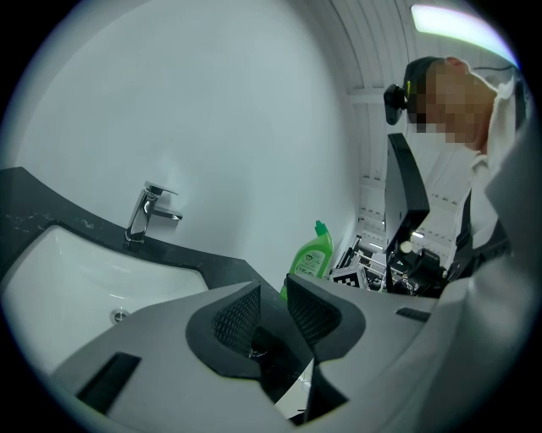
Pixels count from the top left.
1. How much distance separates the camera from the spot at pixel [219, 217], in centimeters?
The spot at pixel [219, 217] sits about 49.8 centimeters away.
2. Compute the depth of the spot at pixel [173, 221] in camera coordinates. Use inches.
It's roughly 14.7 inches from the lens.
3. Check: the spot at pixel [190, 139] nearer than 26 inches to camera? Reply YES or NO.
YES
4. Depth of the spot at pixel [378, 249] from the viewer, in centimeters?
I'd estimate 403.1 centimeters.
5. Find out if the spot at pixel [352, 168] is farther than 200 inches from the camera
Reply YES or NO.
NO
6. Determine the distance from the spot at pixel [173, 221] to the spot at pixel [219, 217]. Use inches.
Close to 7.0 inches.
